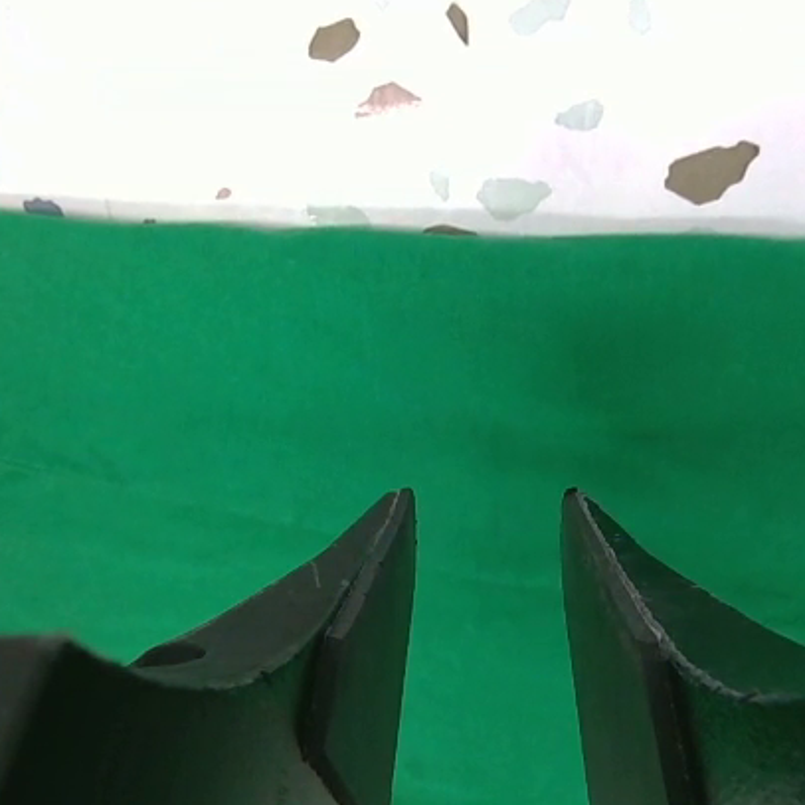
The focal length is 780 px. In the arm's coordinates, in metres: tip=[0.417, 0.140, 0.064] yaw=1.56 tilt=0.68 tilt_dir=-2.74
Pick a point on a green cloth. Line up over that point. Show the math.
Green cloth: pixel (117, 424)
Going straight down, the gripper lands at: (549, 439)
Error right in the image ≈ -0.136 m
Error up in the image ≈ -0.007 m
Image right, in the arm's axes = (cos(yaw), sin(yaw)) = (cos(1.56), sin(1.56)) = (0.011, 1.000)
Image up, in the arm's axes = (-sin(yaw), cos(yaw)) = (-1.000, 0.011)
Move = error right · image right + error up · image up = -0.136 · (0.011, 1.000) + (-0.007) · (-1.000, 0.011) = (0.006, -0.136) m
Target = tip + move = (0.417, 0.140) + (0.006, -0.136) = (0.423, 0.004) m
Distance to move = √(0.006² + (-0.136)²) = 0.136 m
Lined up to begin with (within 0.02 m)? 0.136 ≥ 0.02, so no
